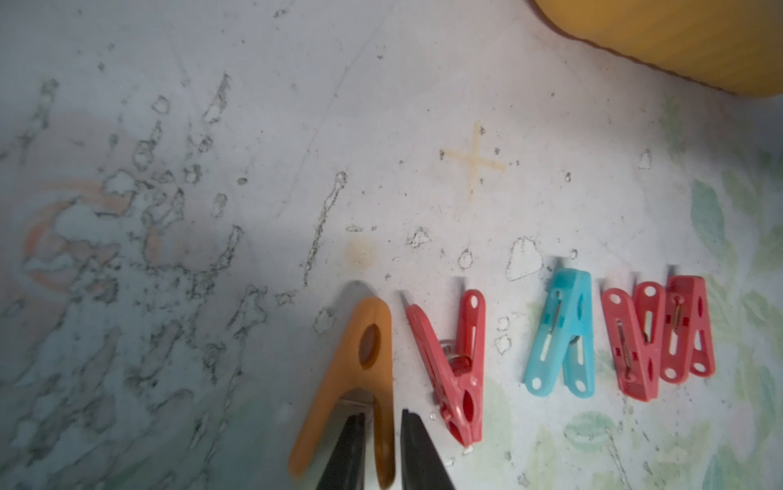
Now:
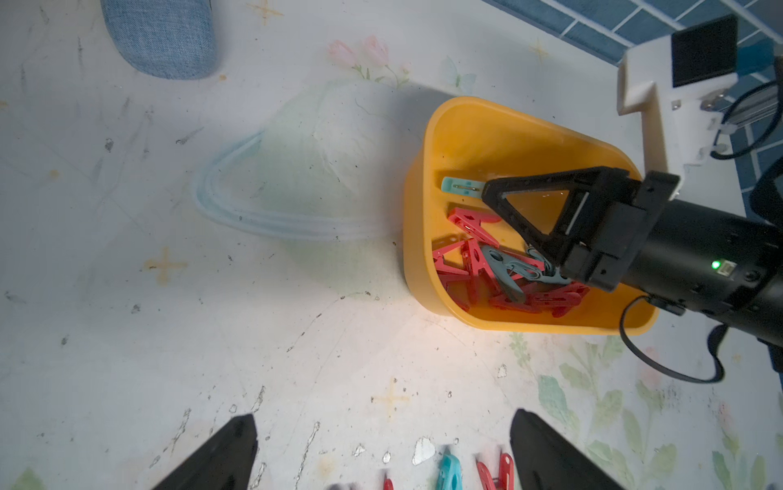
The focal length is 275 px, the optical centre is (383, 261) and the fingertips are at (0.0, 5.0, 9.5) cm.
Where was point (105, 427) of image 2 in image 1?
out of view
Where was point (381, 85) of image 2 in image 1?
out of view
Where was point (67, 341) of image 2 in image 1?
out of view
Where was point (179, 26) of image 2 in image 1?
out of view
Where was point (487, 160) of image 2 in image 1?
out of view
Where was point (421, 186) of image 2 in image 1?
out of view
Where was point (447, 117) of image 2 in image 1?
out of view
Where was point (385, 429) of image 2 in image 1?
[464, 211]
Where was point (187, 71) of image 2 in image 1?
out of view
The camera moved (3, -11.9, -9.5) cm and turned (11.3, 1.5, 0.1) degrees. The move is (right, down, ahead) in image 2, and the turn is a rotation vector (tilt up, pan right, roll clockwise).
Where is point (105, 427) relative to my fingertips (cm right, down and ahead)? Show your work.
Same point in image 1: out of view, so can't triangulate
Estimated depth ≈ 16.0 cm
Right of the camera ≈ -16.3 cm
Down from the camera ≈ 9.1 cm
Offset = (right, down, depth) − fingertips = (-16.3, 9.1, 16.0) − (0.0, 5.0, 9.5) = (-16.3, 4.1, 6.5) cm
Would the fingertips close on that exact spot? no
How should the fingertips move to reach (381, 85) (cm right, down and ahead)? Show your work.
Same point in image 1: out of view, so can't triangulate
Estimated depth ≈ 26.4 cm
Right of the camera ≈ -0.2 cm
Down from the camera ≈ -15.8 cm
Offset = (right, down, depth) − fingertips = (-0.2, -15.8, 26.4) − (0.0, 5.0, 9.5) = (-0.2, -20.8, 16.9) cm
Would the fingertips close on that exact spot? no
